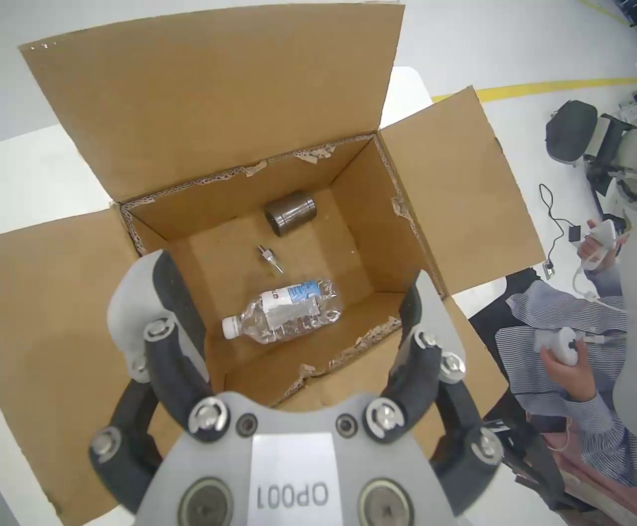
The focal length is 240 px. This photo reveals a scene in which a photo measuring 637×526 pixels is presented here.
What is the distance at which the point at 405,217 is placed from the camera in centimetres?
30.2

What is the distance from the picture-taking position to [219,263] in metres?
0.375

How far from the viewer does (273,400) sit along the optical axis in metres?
0.238

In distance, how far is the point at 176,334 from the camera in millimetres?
78

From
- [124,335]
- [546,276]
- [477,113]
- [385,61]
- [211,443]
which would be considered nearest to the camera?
[211,443]

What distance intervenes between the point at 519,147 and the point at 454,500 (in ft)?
7.705

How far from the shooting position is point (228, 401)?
0.211 ft

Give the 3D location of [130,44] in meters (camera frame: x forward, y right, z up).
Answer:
(0.137, -0.109, 0.136)

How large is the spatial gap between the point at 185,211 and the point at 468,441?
0.301m

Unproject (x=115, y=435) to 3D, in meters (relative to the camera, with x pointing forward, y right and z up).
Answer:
(0.061, -0.052, -0.049)

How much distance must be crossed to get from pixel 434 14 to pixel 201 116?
2.347m

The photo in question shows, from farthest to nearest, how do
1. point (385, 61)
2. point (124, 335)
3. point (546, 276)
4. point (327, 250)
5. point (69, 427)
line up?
point (546, 276) → point (327, 250) → point (385, 61) → point (69, 427) → point (124, 335)

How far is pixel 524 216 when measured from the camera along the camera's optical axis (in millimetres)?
272

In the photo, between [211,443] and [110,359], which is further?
[110,359]

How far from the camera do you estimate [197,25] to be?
14.5 cm

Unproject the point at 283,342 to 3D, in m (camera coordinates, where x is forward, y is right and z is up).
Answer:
(0.382, -0.031, -0.135)

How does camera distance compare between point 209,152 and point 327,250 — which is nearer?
point 209,152

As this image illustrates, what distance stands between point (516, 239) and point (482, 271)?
55 millimetres

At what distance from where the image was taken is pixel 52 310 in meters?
0.169

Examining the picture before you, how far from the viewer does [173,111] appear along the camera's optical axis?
17.5 cm

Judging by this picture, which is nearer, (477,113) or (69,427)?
(69,427)

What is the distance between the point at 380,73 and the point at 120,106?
0.232m

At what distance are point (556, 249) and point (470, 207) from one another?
2093 millimetres
